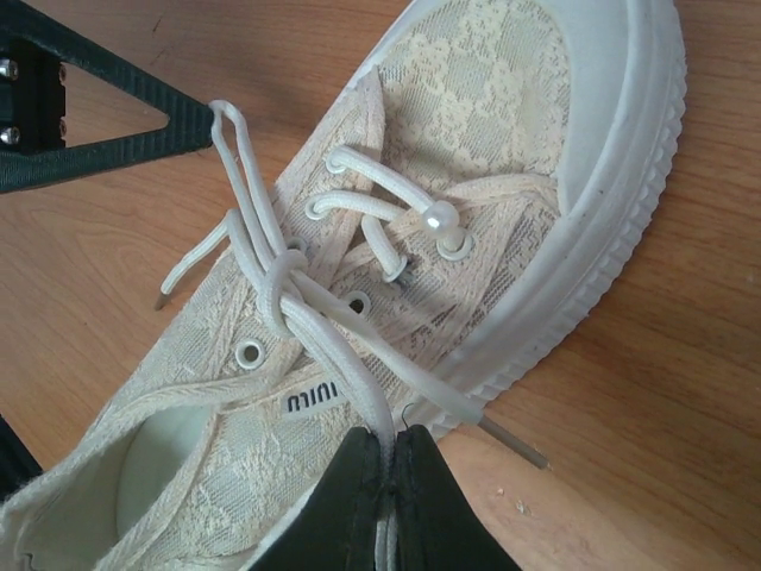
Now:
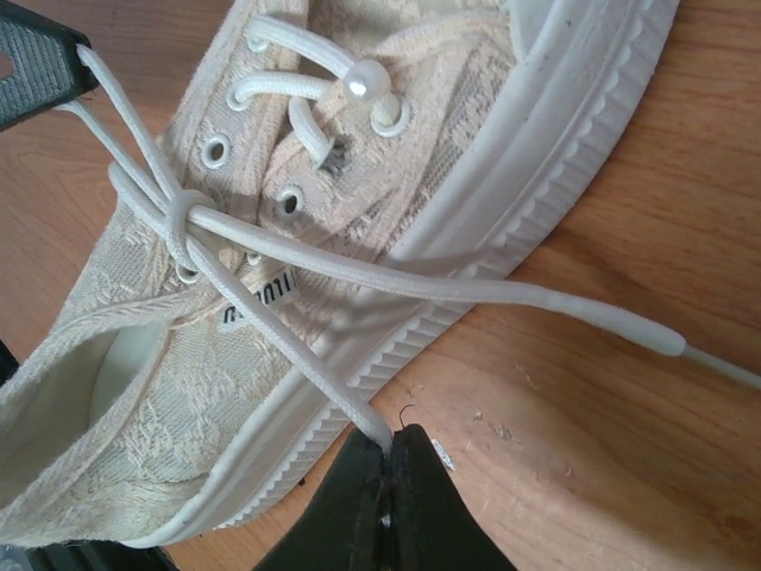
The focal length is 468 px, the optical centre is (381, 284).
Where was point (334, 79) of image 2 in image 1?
[406, 207]
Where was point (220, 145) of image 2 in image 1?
[297, 245]
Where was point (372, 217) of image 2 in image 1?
[437, 325]
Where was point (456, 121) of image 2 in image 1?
[512, 255]
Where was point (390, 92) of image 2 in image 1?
[457, 226]
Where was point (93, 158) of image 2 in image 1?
[116, 223]
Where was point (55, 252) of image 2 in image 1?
[62, 309]
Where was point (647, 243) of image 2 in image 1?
[647, 350]
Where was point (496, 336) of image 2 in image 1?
[517, 421]
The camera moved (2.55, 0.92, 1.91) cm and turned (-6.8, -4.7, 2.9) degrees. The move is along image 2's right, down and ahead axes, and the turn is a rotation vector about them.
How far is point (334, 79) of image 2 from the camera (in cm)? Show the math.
Match in image 1: (406, 207)
Lens distortion: small
With the camera's turn undone = (406, 207) rotated by (6.8, 4.7, -2.9) degrees = (440, 145)
Shift in x = 440 - 334 = 106 px
Pixels from centre = 440 - 381 = 59 px
Depth = (focal length * move right - pixels from centre * move ahead) / shift = (468 * 2.55 - 59 * 1.91) / 106 = (1193.4 - 112.69) / 106 = 1080.71 / 106 = 10.2 cm
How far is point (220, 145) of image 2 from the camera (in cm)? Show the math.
Match in image 1: (297, 245)
Lens distortion: small
With the camera's turn undone = (297, 245) rotated by (6.8, 4.7, -2.9) degrees = (332, 192)
Shift in x = 332 - 220 = 112 px
Pixels from centre = 332 - 381 = -49 px
Depth = (focal length * move right - pixels from centre * move ahead) / shift = (468 * 2.55 - (-49) * 1.91) / 112 = (1193.4 - (-93.59)) / 112 = 1286.99 / 112 = 11.5 cm
